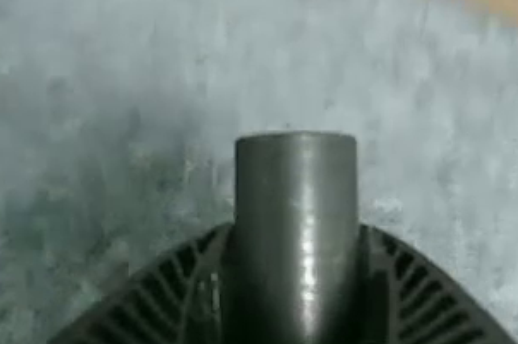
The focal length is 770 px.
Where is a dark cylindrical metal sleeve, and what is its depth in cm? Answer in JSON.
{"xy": [295, 206], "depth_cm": 11.1}
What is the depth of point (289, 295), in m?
0.109
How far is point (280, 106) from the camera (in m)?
0.237
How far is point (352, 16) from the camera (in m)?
0.255
